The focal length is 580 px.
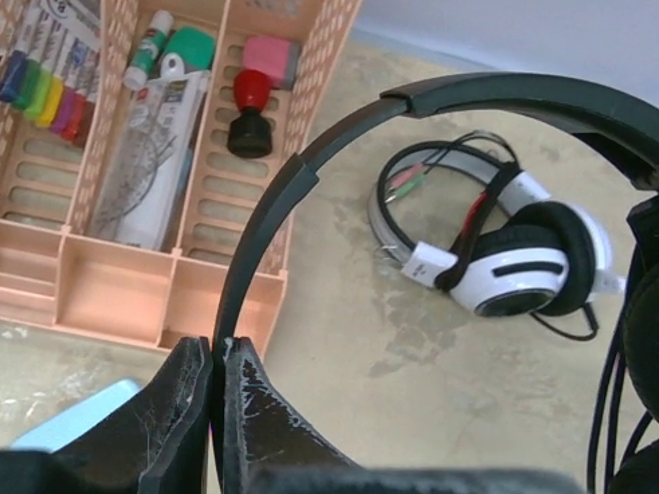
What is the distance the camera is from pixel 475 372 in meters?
0.553

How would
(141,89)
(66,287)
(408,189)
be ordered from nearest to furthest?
(66,287)
(141,89)
(408,189)

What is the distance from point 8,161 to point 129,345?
0.643ft

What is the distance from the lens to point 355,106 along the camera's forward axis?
593 millimetres

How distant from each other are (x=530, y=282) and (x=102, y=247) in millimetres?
339

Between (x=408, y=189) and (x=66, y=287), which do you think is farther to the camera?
(x=408, y=189)

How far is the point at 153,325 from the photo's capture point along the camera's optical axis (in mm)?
448

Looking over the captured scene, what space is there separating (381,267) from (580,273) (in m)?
0.165

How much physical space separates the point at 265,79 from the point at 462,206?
9.13 inches

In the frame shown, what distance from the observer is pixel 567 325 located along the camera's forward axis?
59.6 centimetres

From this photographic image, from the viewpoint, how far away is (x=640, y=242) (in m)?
0.154

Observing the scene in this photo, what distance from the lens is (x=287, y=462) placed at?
0.072 metres

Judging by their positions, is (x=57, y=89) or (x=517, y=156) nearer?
(x=57, y=89)

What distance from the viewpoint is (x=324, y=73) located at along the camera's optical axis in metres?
0.431

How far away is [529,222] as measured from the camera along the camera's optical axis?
0.540 meters

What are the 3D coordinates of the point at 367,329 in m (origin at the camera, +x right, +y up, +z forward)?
(0.032, -0.075, 0.532)

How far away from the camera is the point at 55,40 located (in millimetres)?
447

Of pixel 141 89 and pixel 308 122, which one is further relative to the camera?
pixel 141 89

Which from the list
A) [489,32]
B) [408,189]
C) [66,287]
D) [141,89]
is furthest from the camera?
[489,32]

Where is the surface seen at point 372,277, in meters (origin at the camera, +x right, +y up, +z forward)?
(0.038, -0.028, 0.547)

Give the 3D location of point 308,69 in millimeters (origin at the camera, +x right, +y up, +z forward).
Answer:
(-20, 151, 494)

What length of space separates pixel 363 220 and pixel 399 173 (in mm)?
56

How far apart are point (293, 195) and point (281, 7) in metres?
0.442
